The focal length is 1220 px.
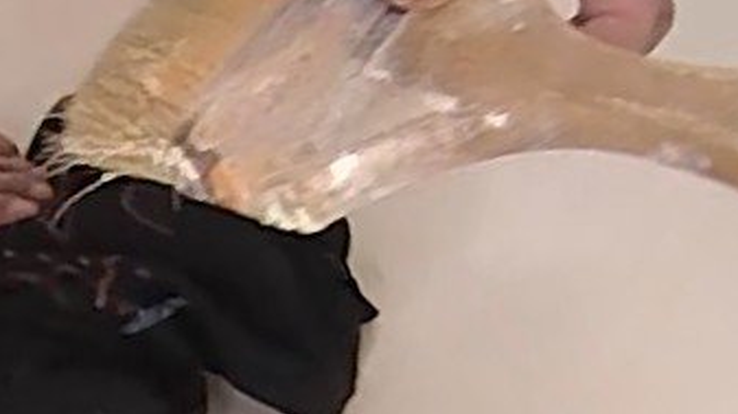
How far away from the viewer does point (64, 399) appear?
35.9 centimetres

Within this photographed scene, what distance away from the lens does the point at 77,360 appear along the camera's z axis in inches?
14.60

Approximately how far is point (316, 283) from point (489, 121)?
0.178 metres

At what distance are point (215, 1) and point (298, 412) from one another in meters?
0.162

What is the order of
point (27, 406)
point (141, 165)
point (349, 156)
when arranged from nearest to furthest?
point (349, 156) → point (141, 165) → point (27, 406)

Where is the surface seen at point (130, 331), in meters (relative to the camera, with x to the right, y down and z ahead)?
(-0.076, 0.039, 0.393)

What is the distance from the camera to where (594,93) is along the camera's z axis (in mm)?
248

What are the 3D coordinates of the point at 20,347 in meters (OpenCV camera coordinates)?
(-0.105, 0.042, 0.374)

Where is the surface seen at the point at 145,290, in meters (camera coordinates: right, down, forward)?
(-0.072, 0.026, 0.396)

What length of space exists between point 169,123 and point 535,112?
0.084 metres

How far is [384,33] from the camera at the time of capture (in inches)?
10.98

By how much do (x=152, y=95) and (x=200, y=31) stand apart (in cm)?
2.1

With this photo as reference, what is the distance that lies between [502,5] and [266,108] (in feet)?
0.190

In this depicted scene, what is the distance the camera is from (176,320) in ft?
1.291

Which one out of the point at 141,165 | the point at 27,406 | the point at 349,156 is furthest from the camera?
the point at 27,406

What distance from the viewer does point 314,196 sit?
258mm

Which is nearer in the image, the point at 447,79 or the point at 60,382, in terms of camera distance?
the point at 447,79

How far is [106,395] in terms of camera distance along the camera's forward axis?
36.1cm

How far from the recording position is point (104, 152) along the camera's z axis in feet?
0.939

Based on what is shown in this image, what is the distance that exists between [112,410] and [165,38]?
0.121 metres

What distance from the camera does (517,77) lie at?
259 millimetres

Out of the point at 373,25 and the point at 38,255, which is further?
the point at 38,255

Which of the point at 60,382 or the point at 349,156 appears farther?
the point at 60,382
